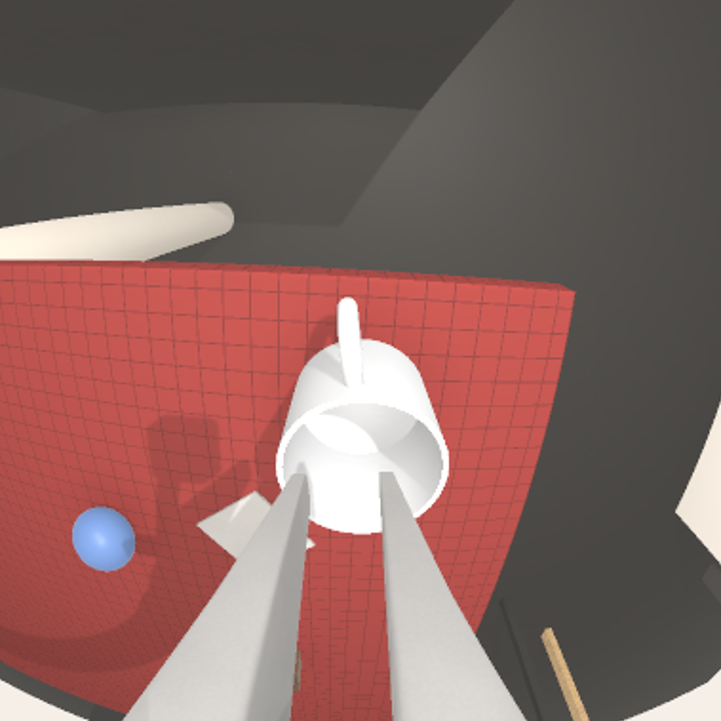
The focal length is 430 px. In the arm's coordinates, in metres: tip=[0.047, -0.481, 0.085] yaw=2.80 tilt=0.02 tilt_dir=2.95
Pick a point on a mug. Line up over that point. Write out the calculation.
Mug: pixel (362, 430)
Going straight down, the gripper lands at: (346, 386)
Error right in the picture ≈ 0.006 m
Error up in the picture ≈ -0.064 m
Picture right, in the arm's axes = (cos(yaw), sin(yaw)) = (cos(2.80), sin(2.80)) = (-0.942, 0.335)
Picture up, in the arm's axes = (-sin(yaw), cos(yaw)) = (-0.335, -0.942)
Move = error right * picture right + error up * picture up = 0.006 * (-0.942, 0.335) + (-0.064) * (-0.335, -0.942) = (0.016, 0.062) m
Target = tip + move = (0.047, -0.481) + (0.016, 0.062) = (0.063, -0.419) m
Length of the move = sqrt(0.016^2 + 0.062^2) = 0.064 m
Lined up already (within 0.02 m)? 0.064 >= 0.02, so no
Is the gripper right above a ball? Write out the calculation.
Ball: pixel (103, 539)
Going straight down, the gripper lands at: (346, 386)
Error right in the picture ≈ -0.203 m
Error up in the picture ≈ -0.145 m
Picture right, in the arm's axes = (cos(yaw), sin(yaw)) = (cos(2.80), sin(2.80)) = (-0.942, 0.335)
Picture up, in the arm's axes = (-sin(yaw), cos(yaw)) = (-0.335, -0.942)
Move = error right * picture right + error up * picture up = -0.203 * (-0.942, 0.335) + (-0.145) * (-0.335, -0.942) = (0.240, 0.069) m
Target = tip + move = (0.047, -0.481) + (0.240, 0.069) = (0.287, -0.412) m
Length of the move = sqrt(0.240^2 + 0.069^2) = 0.250 m
Lined up (within 0.02 m)? 0.250 >= 0.02, so no
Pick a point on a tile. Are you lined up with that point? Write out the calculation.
Tile: pixel (238, 524)
Going straight down, the gripper lands at: (346, 386)
Error right in the picture ≈ -0.098 m
Error up in the picture ≈ -0.152 m
Picture right, in the arm's axes = (cos(yaw), sin(yaw)) = (cos(2.80), sin(2.80)) = (-0.942, 0.335)
Picture up, in the arm's axes = (-sin(yaw), cos(yaw)) = (-0.335, -0.942)
Move = error right * picture right + error up * picture up = -0.098 * (-0.942, 0.335) + (-0.152) * (-0.335, -0.942) = (0.143, 0.110) m
Target = tip + move = (0.047, -0.481) + (0.143, 0.110) = (0.190, -0.371) m
Length of the move = sqrt(0.143^2 + 0.110^2) = 0.180 m
Lined up (within 0.02 m)? 0.180 >= 0.02, so no
